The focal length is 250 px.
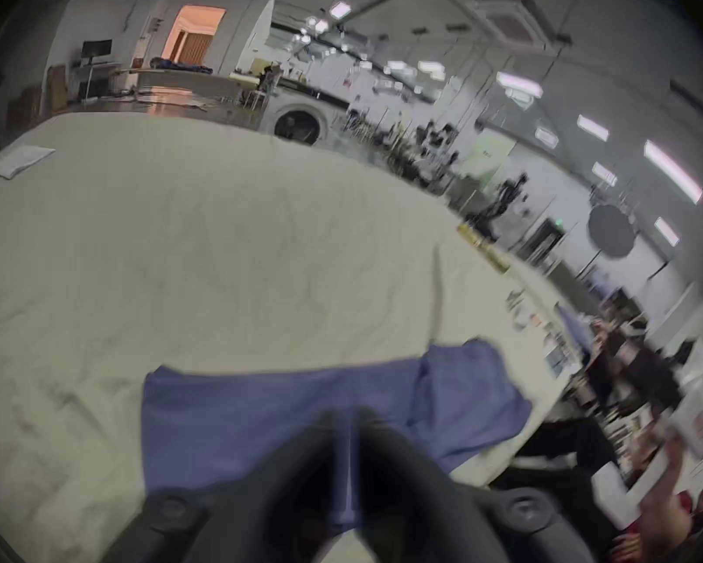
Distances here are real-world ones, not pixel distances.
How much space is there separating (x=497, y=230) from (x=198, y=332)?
5160 millimetres

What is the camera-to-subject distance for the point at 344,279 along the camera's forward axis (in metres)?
0.361

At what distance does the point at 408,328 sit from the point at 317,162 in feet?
2.141

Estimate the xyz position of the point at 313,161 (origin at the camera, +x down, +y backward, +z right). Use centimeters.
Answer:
(-39.7, -75.4, -12.3)

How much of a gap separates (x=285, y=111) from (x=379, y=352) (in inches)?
74.82

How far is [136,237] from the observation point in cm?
23.1

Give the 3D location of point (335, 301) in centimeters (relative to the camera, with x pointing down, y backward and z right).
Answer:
(2.6, -31.7, -2.1)

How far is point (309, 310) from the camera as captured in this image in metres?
0.287

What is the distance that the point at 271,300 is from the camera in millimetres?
271

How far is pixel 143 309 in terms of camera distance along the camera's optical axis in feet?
0.599

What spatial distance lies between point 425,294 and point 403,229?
0.246 m

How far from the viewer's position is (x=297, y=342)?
246 mm

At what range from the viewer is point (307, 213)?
0.458m

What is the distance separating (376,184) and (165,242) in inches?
29.27

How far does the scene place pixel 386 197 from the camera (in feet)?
2.568

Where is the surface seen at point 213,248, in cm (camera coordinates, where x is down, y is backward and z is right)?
(-4.4, -28.4, -17.5)

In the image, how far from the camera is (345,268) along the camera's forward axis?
0.382 metres

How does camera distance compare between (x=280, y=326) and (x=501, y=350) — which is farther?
(x=501, y=350)

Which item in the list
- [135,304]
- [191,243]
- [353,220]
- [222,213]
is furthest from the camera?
[353,220]

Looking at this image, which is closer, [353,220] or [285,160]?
[353,220]

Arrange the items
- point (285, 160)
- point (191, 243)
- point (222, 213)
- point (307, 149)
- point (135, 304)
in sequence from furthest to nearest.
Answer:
point (307, 149), point (285, 160), point (222, 213), point (191, 243), point (135, 304)

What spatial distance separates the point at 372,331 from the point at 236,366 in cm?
17.4
